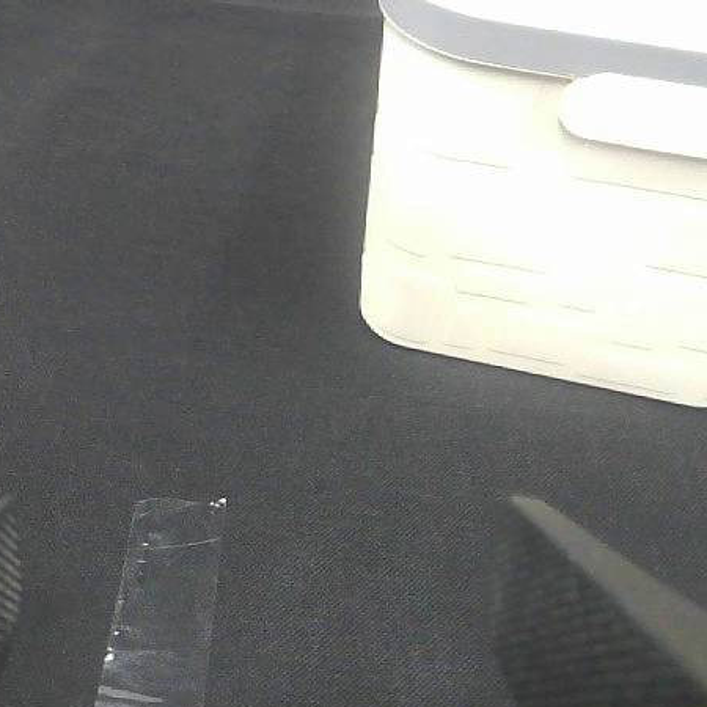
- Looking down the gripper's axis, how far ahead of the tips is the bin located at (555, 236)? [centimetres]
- 24.9cm.
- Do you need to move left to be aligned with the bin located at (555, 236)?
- no
